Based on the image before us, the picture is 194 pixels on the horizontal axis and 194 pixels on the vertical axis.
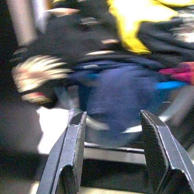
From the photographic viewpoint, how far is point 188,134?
838 mm

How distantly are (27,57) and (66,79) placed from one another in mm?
98

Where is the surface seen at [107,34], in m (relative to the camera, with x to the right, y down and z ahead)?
(0.020, -0.118, 0.312)

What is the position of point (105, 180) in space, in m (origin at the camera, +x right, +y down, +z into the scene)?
(0.046, 0.420, 0.836)

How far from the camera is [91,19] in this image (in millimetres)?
326

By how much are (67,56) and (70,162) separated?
25.1 centimetres

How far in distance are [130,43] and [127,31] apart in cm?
2.6

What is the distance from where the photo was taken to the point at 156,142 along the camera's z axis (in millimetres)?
79

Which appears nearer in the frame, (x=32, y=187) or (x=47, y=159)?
(x=47, y=159)

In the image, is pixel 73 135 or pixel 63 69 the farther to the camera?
pixel 63 69

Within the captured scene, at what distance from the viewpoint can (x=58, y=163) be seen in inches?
2.70

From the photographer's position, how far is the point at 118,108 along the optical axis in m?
0.28

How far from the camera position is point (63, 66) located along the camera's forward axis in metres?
0.30

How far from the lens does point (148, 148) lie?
92 millimetres

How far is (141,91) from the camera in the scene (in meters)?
0.26

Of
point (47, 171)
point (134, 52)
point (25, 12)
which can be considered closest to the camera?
point (47, 171)

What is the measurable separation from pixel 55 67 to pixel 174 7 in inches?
11.56

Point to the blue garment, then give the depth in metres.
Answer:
(116,97), 0.277 metres
